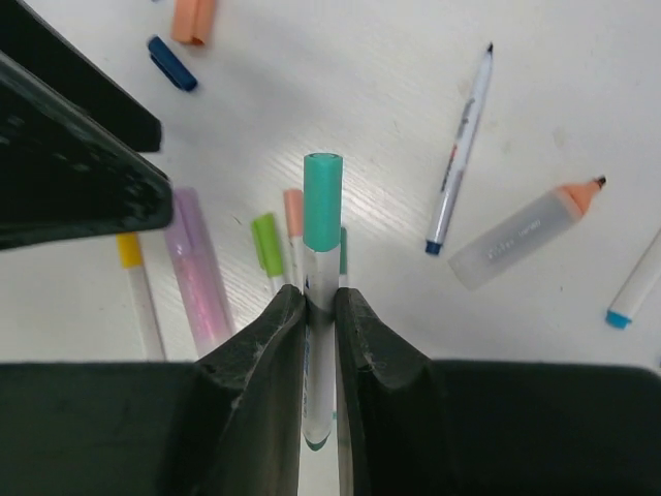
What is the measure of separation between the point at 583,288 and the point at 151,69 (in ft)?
1.044

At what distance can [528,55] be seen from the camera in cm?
25.1

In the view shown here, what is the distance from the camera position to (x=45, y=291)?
289 millimetres

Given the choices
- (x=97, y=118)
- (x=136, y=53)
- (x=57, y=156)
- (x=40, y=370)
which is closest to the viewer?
(x=40, y=370)

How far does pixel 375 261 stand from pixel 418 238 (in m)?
0.031

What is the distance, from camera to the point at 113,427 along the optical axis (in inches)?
1.18

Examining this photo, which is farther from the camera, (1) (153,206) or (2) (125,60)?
(2) (125,60)

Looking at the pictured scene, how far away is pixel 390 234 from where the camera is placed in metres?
0.260

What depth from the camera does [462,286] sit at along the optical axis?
10.05 inches

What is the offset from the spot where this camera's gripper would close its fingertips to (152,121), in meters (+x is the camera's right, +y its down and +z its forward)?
(-0.075, -0.073, 0.028)

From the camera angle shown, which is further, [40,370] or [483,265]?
[483,265]

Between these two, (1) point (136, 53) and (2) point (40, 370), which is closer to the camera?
(2) point (40, 370)

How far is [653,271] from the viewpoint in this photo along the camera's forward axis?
240 millimetres

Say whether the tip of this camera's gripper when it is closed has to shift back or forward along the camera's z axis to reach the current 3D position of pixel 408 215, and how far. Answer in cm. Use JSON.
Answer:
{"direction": "forward", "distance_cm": 11.0}

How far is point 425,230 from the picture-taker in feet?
0.848

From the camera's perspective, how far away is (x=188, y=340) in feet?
0.907

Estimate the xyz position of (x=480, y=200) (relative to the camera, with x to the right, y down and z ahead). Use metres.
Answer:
(0.096, -0.028, 0.254)

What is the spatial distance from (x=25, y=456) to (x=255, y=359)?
0.052 metres

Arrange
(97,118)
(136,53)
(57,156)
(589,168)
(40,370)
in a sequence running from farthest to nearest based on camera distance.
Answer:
(136,53) > (589,168) > (97,118) > (57,156) > (40,370)

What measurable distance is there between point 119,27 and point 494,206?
0.283 m

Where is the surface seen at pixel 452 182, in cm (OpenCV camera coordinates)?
(7.8, -3.9, 25.2)

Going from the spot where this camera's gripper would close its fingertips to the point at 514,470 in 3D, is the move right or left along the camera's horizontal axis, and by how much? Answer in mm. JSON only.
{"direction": "right", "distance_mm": 16}

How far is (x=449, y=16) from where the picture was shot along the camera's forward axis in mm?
256

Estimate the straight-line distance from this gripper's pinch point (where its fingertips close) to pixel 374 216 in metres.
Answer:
0.123

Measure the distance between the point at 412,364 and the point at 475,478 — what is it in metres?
0.048

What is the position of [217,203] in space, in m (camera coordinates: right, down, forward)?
(-0.075, -0.028, 0.274)

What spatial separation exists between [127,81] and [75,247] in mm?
123
